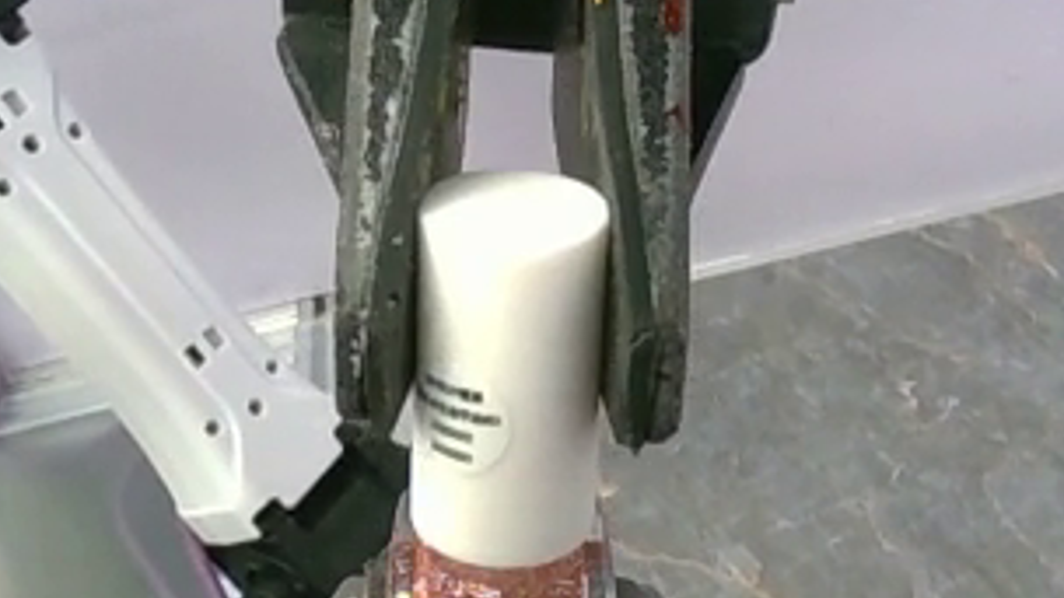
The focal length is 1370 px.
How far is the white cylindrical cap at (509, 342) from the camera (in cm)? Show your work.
Actual span ≈ 3.3 cm
Edge pixels: (503, 565), (514, 174)
Span in pixels = √((514 - 503)² + (565 - 174)²) = 391 px
Depth = focal length × actual span / span in pixels = 1370 × 3.3 / 391 = 11.6 cm
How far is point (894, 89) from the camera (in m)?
0.81
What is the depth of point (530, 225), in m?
0.11
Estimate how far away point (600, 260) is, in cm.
10.8
